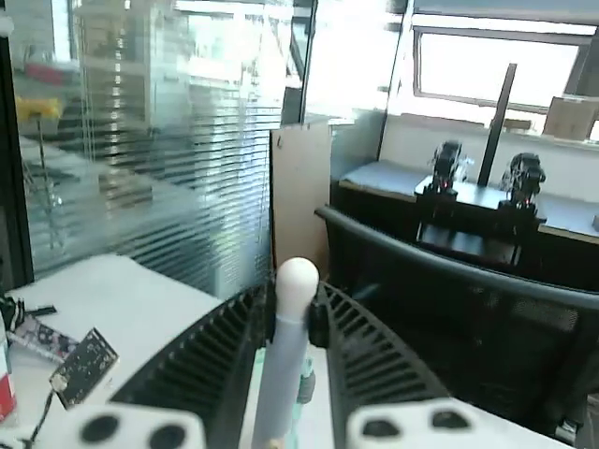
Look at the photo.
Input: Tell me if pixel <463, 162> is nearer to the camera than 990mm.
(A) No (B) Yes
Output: A
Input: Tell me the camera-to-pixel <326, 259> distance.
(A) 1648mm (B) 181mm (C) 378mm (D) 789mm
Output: A
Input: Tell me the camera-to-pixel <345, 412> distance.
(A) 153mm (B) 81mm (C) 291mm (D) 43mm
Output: B
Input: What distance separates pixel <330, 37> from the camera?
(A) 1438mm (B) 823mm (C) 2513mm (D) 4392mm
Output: A
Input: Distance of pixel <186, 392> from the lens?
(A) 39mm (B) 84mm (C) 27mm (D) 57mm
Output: B
